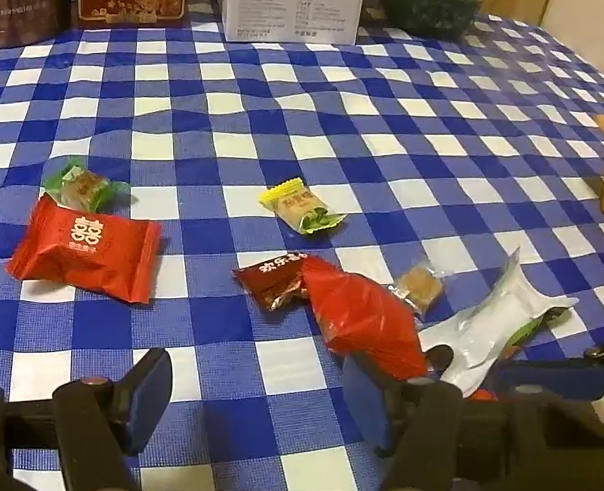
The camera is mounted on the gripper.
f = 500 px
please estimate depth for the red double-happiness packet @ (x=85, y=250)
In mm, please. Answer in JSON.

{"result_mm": 211}

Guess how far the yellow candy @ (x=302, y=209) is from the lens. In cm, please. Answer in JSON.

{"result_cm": 28.0}

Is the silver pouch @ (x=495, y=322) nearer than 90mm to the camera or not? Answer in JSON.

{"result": false}

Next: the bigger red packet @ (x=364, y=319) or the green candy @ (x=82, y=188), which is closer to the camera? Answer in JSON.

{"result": "bigger red packet"}

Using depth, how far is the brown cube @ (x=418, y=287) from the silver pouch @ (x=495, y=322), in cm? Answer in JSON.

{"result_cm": 4.6}

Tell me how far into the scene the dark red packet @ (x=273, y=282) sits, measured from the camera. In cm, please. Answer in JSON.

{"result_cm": 23.6}

